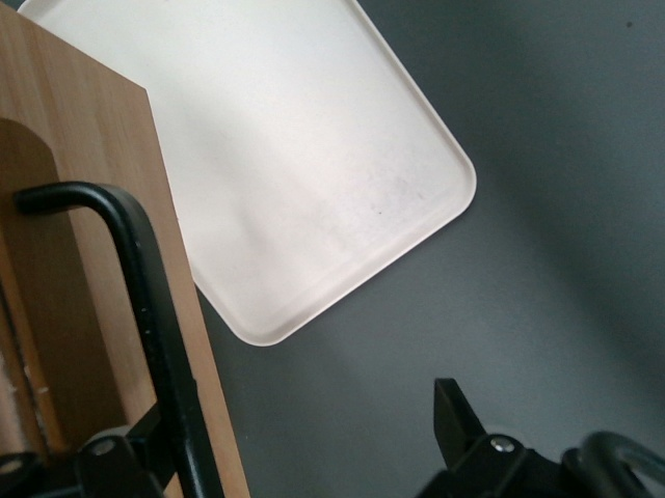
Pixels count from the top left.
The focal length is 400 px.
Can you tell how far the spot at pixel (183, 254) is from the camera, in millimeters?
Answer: about 218 mm
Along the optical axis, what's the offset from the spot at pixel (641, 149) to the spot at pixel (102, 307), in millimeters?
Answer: about -206 mm
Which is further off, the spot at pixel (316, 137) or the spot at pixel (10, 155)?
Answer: the spot at pixel (316, 137)
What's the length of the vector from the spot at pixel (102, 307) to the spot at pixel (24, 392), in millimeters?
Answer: about 40 mm
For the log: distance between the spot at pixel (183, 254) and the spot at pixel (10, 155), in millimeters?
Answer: about 106 mm
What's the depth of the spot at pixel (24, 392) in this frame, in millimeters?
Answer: about 106 mm
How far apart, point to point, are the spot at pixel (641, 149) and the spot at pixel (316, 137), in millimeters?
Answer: about 287 mm
